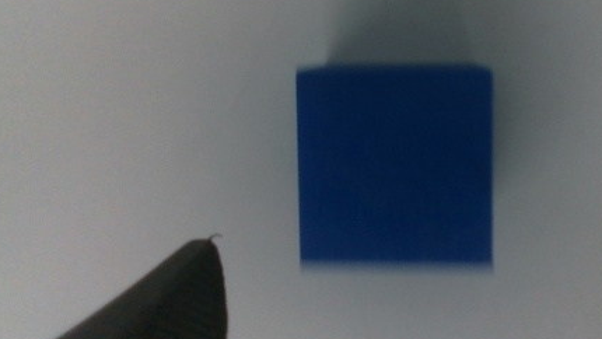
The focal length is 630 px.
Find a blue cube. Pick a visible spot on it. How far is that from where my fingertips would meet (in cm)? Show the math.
Where the fingertips would meet: pixel (416, 284), depth ≈ 11.9 cm
Blue cube: pixel (392, 167), depth ≈ 16.2 cm
Forward = object depth - fingertip depth = 16.2 - 11.9 = 4.3 cm
Right of the fingertips ≈ -0.5 cm
Down from the fingertips ≈ -1.9 cm
Total distance = √(forward² + right² + down²) = √(4.3² + (-0.5)² + (-1.9)²) = 4.7 cm
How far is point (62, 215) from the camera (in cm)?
21.4
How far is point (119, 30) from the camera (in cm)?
20.6
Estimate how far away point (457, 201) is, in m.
0.16
